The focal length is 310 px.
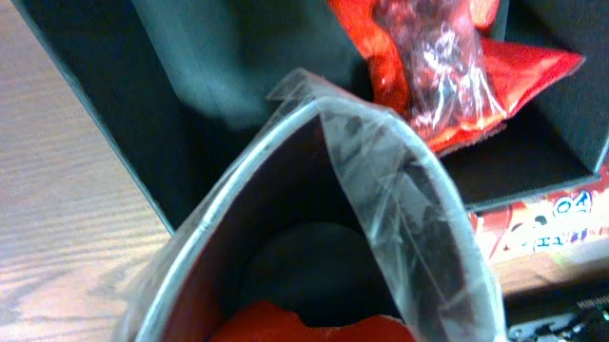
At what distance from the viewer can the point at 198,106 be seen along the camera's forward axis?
17.7 cm

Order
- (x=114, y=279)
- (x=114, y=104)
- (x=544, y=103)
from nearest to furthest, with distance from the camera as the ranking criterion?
1. (x=114, y=104)
2. (x=544, y=103)
3. (x=114, y=279)

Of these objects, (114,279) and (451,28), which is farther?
(114,279)

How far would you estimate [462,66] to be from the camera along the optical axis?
130mm

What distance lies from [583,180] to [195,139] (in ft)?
0.66

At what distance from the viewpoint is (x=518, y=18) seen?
0.16m

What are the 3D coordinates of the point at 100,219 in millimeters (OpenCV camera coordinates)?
(-146, 35, 217)

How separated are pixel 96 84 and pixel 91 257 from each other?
0.19 metres

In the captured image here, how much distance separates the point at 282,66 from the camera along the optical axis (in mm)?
170

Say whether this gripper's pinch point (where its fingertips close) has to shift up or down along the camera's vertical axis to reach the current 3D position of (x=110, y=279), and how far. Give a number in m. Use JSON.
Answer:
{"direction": "down", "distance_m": 0.056}

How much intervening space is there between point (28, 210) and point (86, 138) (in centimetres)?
7.6

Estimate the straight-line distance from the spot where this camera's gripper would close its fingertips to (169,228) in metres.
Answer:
0.06

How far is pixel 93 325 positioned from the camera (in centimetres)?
28.3

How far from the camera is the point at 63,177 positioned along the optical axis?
195mm

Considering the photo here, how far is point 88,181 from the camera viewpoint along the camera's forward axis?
19.9 centimetres

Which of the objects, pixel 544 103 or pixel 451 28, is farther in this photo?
pixel 544 103

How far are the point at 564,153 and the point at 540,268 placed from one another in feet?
0.80

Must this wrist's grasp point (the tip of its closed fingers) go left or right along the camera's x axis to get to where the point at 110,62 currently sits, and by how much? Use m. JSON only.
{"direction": "left", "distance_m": 0.072}

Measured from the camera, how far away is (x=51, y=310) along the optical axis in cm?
26.4

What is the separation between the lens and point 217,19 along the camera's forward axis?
0.502ft

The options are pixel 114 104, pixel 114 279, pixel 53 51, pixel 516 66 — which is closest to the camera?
pixel 53 51

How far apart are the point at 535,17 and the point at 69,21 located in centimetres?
19.5

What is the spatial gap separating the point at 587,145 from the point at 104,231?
11.52 inches

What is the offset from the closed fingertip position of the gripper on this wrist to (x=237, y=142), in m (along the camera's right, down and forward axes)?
(-0.042, -0.051, 0.098)

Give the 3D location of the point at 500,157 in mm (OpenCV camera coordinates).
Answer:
(100, -7, 157)

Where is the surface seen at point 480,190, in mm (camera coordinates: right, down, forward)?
(83, 9, 147)
